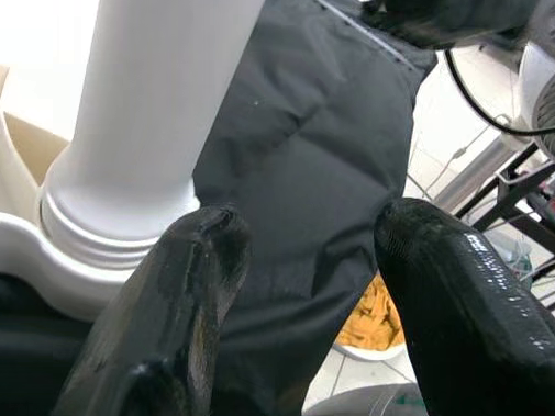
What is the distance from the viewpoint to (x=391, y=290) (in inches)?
3.74

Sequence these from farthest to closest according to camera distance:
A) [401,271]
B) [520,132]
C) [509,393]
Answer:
[520,132]
[401,271]
[509,393]

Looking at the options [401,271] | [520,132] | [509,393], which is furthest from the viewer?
[520,132]

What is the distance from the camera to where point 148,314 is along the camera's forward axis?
0.06 meters

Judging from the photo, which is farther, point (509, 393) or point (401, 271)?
point (401, 271)

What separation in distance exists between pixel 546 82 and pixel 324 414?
40.8cm

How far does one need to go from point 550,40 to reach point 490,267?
257 millimetres

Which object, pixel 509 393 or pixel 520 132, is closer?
pixel 509 393

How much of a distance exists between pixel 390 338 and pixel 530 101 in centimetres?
99.8

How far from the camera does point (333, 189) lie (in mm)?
333

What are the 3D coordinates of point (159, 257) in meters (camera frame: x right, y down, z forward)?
(-0.019, 0.008, 0.074)

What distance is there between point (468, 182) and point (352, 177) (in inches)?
27.09

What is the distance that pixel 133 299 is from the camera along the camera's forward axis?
66 millimetres

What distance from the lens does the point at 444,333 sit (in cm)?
6.9

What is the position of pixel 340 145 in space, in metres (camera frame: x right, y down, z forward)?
(0.052, -0.052, 0.370)

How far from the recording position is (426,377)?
7.7 centimetres

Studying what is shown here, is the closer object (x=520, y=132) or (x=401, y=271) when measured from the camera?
(x=401, y=271)

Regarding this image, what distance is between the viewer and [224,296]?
0.09 m

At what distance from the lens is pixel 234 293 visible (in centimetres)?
10.0

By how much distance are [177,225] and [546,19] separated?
26.5 cm

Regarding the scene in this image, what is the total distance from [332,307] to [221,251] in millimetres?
199

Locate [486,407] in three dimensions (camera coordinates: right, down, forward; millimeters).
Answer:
(28, 27, 62)

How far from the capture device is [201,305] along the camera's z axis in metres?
0.07
